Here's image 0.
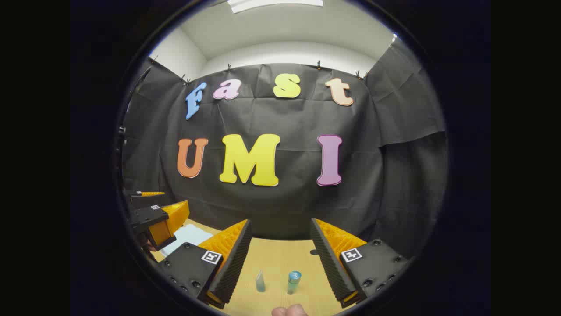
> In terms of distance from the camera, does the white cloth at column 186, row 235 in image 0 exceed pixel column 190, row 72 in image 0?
nope
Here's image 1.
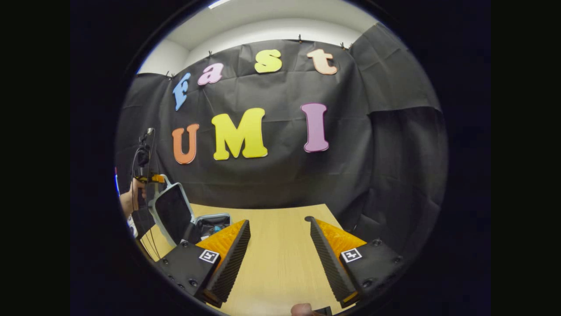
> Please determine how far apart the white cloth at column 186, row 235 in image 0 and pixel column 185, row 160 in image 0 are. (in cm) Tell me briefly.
Estimated: 63.3 cm.
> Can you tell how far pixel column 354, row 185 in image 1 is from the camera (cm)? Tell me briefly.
Close to 86.5 cm.
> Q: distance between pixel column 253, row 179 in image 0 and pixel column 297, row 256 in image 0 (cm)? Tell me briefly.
Estimated: 54.9 cm.
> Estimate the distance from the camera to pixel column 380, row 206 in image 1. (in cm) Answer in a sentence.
It's 81.6 cm away.
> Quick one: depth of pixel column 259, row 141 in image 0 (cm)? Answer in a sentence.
I'd estimate 80.2 cm.
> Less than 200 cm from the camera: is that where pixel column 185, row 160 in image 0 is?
yep
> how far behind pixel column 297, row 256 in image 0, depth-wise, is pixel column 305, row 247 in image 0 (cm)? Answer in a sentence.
I'd say 9.1 cm.
